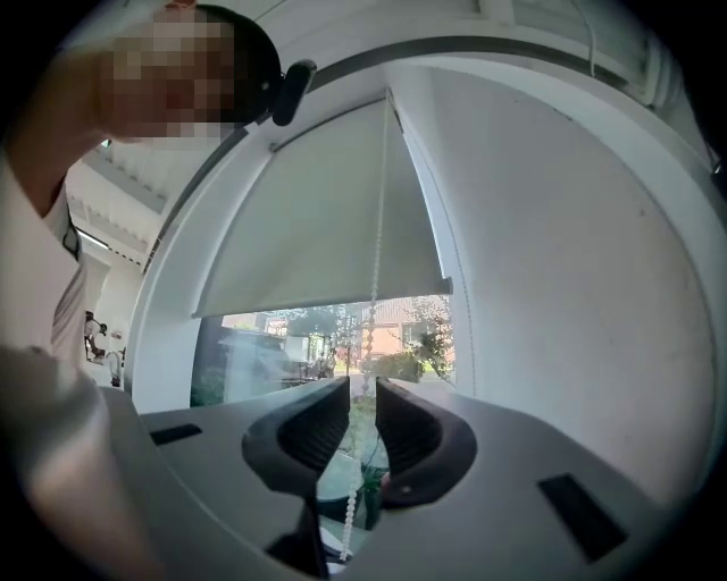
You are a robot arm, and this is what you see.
- Guess how far the point at (x=381, y=173) is from the lens. No need to be exact.
- 14 inches
- Tell me the distance from the viewpoint to the roller blind @ (x=318, y=216). No need to be exact.
- 14 inches
- Estimate how far the roller blind @ (x=318, y=216) lies from the point at (x=381, y=173) in the physical scene. No need to be exact.
- 7 inches
- distance camera the point at (x=282, y=217)
No need to be exact.
- 16 inches
